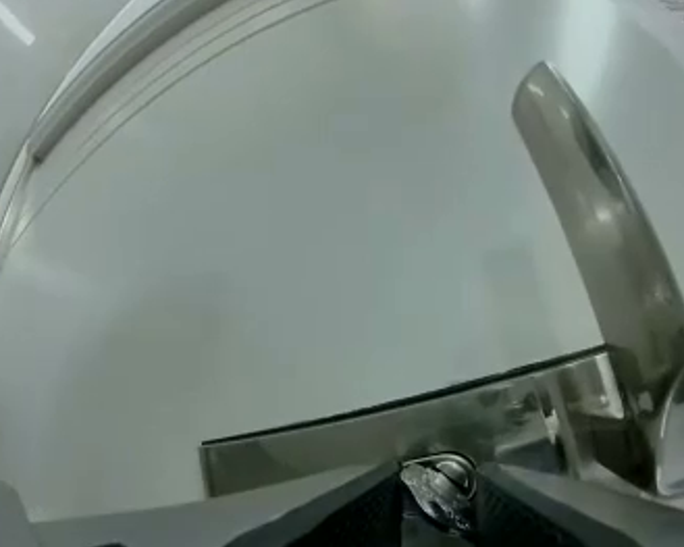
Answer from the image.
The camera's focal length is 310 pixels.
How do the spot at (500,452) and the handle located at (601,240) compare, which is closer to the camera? the handle located at (601,240)
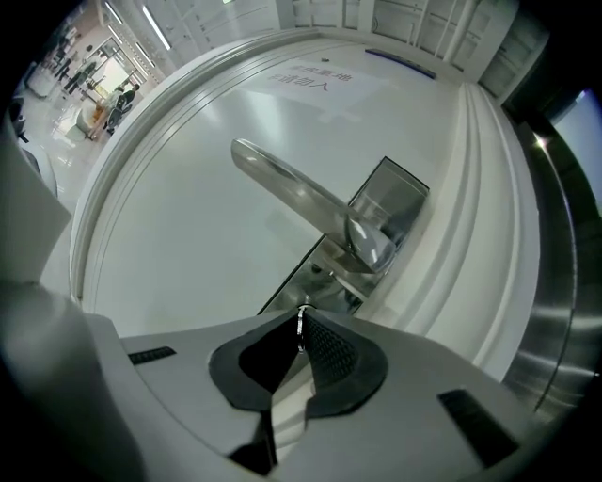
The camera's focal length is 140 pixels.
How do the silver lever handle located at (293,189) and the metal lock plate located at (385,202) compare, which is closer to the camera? the silver lever handle
